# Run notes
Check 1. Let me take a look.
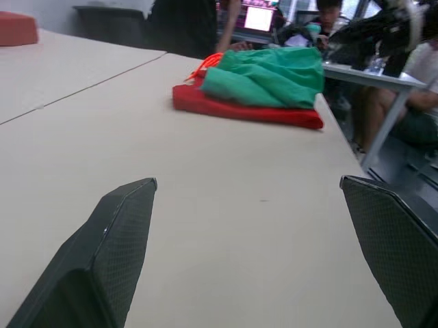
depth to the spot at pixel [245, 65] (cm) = 42.5
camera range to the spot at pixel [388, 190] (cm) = 7.6
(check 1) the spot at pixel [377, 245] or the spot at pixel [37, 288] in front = spot at pixel [37, 288]
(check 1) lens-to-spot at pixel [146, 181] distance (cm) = 9.4
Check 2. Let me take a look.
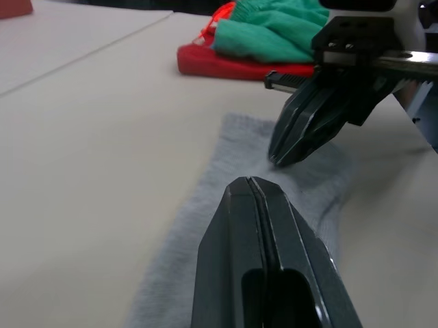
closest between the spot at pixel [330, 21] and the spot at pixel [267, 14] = spot at pixel [330, 21]
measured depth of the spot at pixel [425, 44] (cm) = 16.5
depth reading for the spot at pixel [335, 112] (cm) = 15.5
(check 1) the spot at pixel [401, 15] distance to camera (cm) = 35.7
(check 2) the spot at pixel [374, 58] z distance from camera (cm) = 14.9
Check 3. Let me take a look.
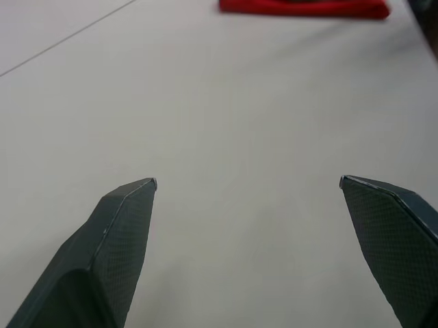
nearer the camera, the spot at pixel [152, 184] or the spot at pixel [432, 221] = spot at pixel [432, 221]
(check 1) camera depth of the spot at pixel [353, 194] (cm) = 9.4
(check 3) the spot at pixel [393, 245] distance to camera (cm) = 6.9
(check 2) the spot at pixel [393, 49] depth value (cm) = 15.2
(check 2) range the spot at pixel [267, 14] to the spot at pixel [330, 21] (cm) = 19.3
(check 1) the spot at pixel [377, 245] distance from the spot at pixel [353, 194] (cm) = 2.2
